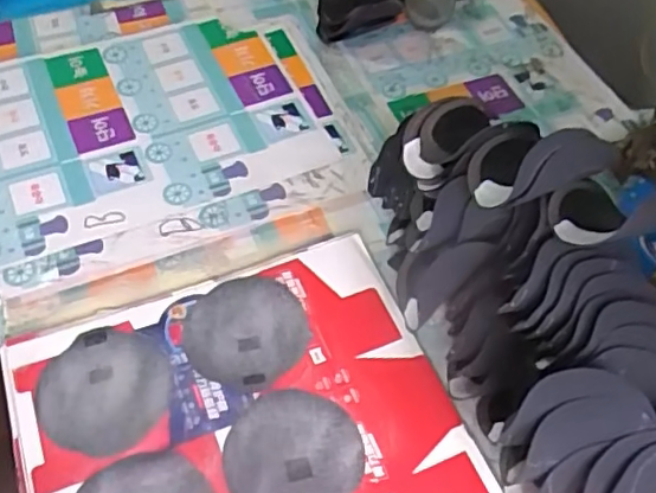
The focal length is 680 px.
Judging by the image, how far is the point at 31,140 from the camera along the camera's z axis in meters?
0.99

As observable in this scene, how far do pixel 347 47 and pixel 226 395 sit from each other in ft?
2.25

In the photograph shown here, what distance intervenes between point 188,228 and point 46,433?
32.1 centimetres

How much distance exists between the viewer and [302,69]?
115.2 centimetres

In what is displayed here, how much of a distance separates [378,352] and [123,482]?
1.064 feet

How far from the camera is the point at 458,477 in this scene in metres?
0.76

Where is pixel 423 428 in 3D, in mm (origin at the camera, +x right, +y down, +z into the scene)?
(107, 206, 789)

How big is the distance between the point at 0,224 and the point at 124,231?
0.17 meters

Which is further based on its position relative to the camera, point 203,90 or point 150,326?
point 203,90

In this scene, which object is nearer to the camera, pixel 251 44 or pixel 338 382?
pixel 338 382

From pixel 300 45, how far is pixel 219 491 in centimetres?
77.6

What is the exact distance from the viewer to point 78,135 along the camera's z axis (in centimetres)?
102.4

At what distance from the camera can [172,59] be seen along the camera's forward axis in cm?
112.5

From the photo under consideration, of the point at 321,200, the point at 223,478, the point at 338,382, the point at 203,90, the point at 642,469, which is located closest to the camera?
the point at 642,469

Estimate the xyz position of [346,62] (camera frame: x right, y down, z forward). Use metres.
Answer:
(0.031, -0.333, 1.211)

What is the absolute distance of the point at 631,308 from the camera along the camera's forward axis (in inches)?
27.05

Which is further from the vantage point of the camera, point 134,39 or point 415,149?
point 134,39

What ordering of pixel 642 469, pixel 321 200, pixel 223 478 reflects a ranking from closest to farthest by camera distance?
pixel 642 469
pixel 223 478
pixel 321 200

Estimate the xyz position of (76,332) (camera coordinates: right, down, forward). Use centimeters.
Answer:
(-31.4, 10.6, 83.3)

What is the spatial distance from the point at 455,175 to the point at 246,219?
31.3 cm

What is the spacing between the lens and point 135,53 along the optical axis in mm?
1128

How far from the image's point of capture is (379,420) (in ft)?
2.61

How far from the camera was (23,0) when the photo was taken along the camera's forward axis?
4.131ft
